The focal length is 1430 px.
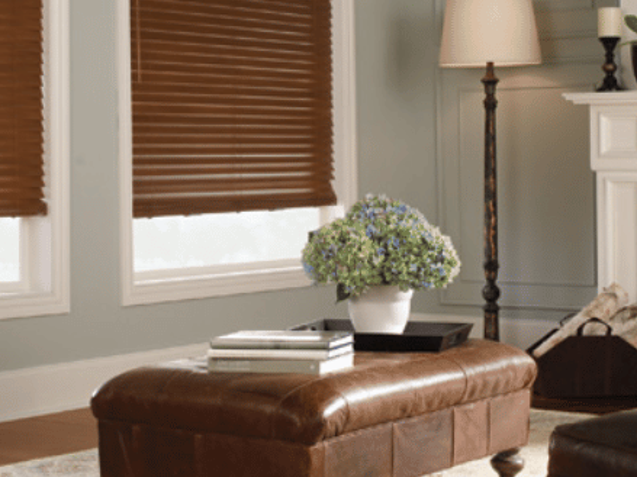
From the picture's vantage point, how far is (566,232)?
669 centimetres

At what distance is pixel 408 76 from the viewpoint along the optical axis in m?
6.99

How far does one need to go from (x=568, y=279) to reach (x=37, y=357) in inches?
104

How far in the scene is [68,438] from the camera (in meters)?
4.70

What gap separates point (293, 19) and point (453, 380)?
3250mm

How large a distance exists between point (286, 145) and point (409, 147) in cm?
89

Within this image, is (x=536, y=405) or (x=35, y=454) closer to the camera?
(x=35, y=454)

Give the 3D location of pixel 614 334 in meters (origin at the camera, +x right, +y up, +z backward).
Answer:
(1.13, -0.36, -5.52)

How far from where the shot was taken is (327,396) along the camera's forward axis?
9.92 feet

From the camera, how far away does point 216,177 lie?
5.94 meters

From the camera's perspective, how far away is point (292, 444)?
2994mm

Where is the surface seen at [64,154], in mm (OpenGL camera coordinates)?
(-937, 310, -5247)

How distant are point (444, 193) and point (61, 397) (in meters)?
2.46

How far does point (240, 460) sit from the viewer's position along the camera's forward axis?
306cm

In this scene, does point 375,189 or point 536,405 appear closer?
point 536,405

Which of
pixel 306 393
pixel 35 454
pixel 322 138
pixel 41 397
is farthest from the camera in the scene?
pixel 322 138

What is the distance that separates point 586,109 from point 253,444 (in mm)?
3934

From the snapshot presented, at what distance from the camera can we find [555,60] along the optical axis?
6667mm

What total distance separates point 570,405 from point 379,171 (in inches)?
75.1

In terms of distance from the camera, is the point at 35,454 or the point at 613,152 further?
the point at 613,152

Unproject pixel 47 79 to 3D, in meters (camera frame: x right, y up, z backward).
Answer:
(-1.00, 0.59, -5.21)

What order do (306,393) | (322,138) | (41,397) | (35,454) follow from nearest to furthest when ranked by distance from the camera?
(306,393) < (35,454) < (41,397) < (322,138)

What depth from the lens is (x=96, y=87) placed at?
212 inches
